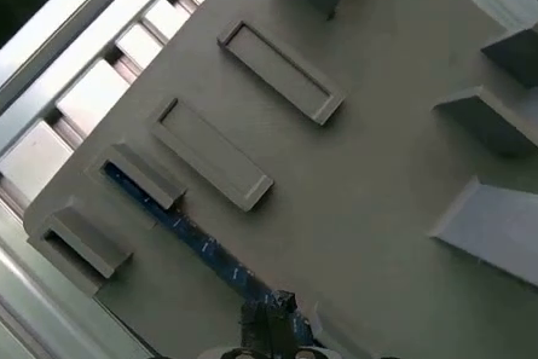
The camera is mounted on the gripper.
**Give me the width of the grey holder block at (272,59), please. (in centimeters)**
1.8 centimeters

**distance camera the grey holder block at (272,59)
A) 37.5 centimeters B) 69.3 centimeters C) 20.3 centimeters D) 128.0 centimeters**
C)

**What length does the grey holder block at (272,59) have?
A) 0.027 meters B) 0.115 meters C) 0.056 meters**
C)

